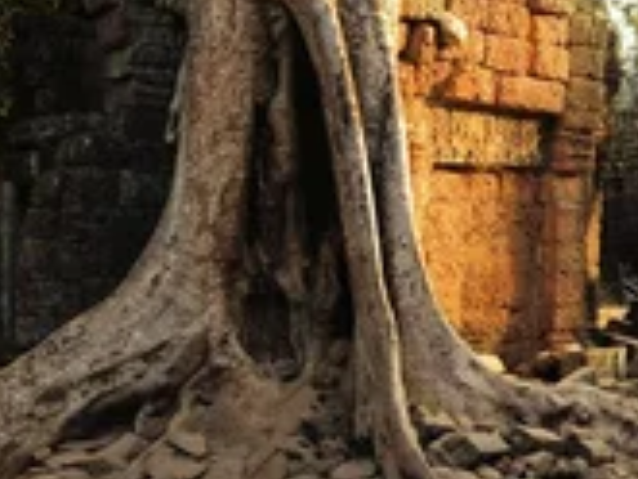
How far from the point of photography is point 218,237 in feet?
21.6

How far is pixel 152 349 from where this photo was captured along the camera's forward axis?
6.43 metres

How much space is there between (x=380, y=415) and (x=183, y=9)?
3.07 metres

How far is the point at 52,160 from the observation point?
9.38 metres

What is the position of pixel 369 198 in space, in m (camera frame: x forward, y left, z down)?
(6.07, -0.25, -0.19)

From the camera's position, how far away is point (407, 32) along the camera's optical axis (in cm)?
739

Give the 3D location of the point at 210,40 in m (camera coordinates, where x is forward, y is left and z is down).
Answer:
(6.75, 0.52, -1.02)

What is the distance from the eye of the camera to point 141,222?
358 inches

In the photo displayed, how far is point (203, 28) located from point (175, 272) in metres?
1.27

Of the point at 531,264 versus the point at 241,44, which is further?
the point at 531,264

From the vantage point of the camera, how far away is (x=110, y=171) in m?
9.00

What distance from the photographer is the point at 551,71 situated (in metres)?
8.30

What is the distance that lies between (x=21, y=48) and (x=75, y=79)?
63 cm

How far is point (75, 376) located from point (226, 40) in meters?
1.80

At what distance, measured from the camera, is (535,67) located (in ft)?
27.0

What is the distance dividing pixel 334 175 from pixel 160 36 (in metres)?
2.93

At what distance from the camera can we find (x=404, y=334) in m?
5.96

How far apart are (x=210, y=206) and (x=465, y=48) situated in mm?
2031

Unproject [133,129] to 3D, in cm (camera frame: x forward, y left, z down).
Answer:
(903, 118, -74)

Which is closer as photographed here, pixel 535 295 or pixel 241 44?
pixel 241 44

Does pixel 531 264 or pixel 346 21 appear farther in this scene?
pixel 531 264
